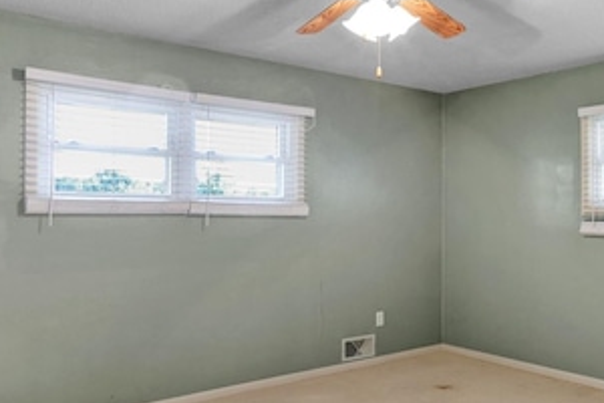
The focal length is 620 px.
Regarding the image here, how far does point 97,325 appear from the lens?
3.94 metres

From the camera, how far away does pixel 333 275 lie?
4826 mm

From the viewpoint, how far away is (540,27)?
11.2 ft

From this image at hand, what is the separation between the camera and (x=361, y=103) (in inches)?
197

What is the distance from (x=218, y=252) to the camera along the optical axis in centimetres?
435

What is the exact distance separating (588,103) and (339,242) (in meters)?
2.16

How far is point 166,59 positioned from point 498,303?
10.2ft

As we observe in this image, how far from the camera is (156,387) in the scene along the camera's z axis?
4.11 meters

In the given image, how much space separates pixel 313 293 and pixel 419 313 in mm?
1127

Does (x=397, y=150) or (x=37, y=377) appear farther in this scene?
(x=397, y=150)

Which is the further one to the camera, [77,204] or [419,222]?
[419,222]

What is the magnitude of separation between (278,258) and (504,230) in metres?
1.84

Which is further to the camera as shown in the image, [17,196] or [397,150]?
[397,150]

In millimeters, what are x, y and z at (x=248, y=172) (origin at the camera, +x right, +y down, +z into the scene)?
(-343, -205, 4514)

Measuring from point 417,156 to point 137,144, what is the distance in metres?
2.34

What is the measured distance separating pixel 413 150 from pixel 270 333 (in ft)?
6.47

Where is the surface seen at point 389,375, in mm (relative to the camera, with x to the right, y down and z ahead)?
(678, 1315, 4613)

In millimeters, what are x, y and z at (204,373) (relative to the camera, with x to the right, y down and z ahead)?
(-610, 1142, 4280)

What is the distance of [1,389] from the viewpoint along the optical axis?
3662 mm

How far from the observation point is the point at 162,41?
416 centimetres

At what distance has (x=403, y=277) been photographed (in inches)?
204
